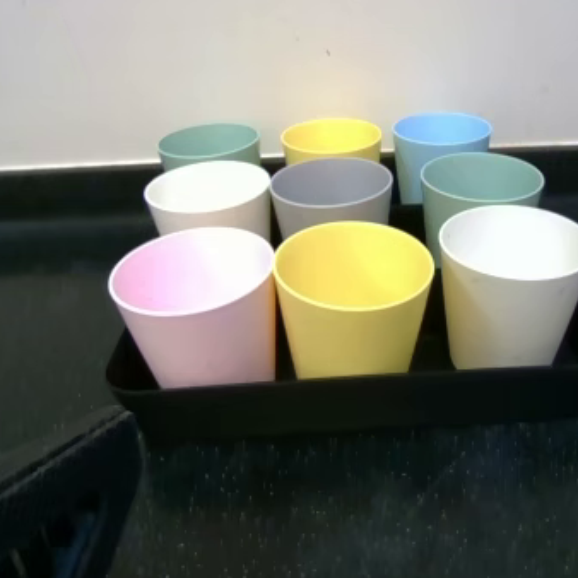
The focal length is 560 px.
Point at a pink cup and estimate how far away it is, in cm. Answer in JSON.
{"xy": [188, 283], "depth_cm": 30.1}
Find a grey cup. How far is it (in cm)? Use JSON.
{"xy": [325, 188], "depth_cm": 39.1}
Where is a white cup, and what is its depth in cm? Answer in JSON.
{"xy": [519, 252], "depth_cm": 33.0}
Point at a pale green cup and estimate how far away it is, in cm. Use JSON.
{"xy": [471, 178], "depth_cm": 40.1}
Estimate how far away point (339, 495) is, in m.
0.267
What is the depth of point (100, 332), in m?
0.381
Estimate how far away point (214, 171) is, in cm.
37.9
